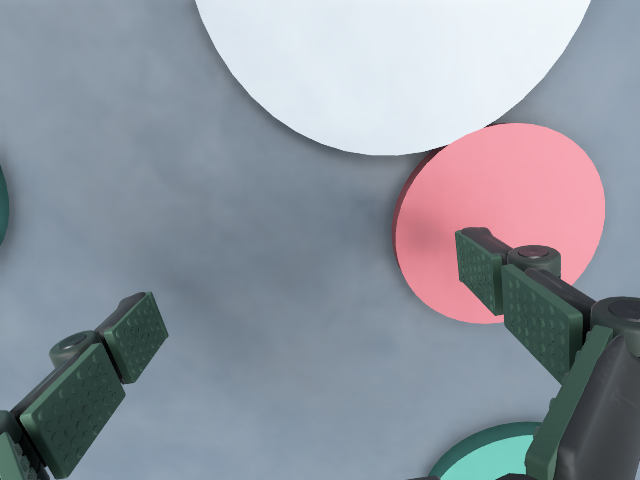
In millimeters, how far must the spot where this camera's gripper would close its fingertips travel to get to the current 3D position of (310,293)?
49

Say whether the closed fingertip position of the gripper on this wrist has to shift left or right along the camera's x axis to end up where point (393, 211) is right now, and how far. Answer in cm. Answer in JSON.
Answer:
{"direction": "right", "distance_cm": 4.7}

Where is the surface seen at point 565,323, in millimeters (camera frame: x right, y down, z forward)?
(62, 21, 94)

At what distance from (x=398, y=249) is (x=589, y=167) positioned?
0.337ft

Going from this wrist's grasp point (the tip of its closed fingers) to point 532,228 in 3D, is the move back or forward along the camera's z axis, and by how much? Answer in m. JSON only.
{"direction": "forward", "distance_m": 0.026}

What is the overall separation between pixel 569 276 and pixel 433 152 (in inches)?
4.10

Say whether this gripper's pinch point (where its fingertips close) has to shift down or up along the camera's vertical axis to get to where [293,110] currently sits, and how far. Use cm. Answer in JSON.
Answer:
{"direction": "up", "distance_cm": 8.2}

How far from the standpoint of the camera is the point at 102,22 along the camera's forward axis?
17.2cm

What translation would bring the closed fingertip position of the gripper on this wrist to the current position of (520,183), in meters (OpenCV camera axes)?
(0.108, -0.049, 0.018)

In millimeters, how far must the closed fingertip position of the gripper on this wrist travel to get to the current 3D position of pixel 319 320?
60

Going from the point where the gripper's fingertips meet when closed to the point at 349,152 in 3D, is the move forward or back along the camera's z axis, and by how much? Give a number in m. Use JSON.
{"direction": "forward", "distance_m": 0.023}

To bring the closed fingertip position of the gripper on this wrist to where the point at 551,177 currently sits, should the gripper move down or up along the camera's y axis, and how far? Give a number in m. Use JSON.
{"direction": "up", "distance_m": 0.052}

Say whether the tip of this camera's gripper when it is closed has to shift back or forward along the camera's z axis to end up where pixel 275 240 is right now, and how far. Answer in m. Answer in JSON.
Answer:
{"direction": "forward", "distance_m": 0.037}

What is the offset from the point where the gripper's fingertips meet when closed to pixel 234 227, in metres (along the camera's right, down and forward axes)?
(-0.041, -0.028, 0.034)

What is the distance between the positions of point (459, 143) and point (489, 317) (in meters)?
0.101

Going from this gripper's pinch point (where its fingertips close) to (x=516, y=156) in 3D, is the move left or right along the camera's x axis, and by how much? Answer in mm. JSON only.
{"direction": "right", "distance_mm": 104}

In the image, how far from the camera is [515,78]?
17.2 cm

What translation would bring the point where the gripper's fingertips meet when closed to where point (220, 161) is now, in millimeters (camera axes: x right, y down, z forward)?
(-45, -62, 23)

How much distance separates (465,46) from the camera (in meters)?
0.167

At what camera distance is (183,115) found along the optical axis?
185 mm
